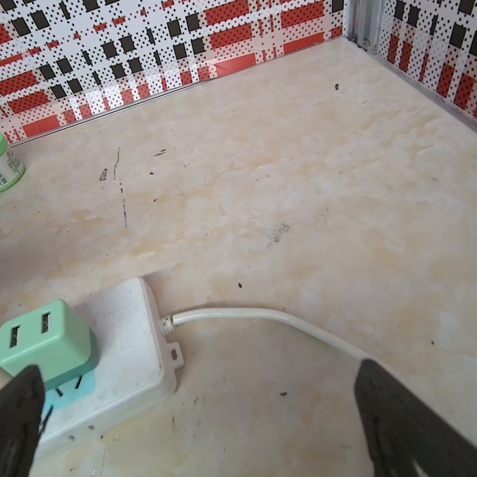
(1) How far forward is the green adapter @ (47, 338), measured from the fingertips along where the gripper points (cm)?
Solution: 6.2
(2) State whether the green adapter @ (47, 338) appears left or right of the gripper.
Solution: left
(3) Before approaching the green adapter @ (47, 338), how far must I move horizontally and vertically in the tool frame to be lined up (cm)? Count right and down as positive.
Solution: (-8.0, 5.2)
